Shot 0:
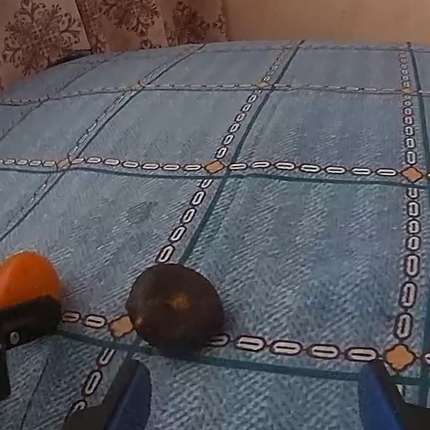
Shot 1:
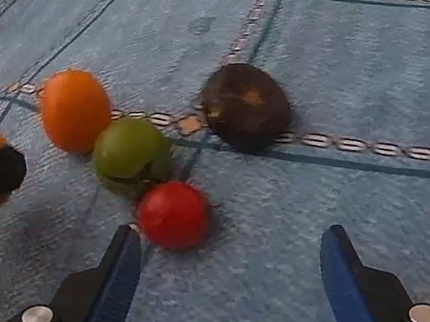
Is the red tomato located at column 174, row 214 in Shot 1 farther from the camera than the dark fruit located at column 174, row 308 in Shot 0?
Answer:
no
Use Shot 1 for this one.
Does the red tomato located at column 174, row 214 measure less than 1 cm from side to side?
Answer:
no
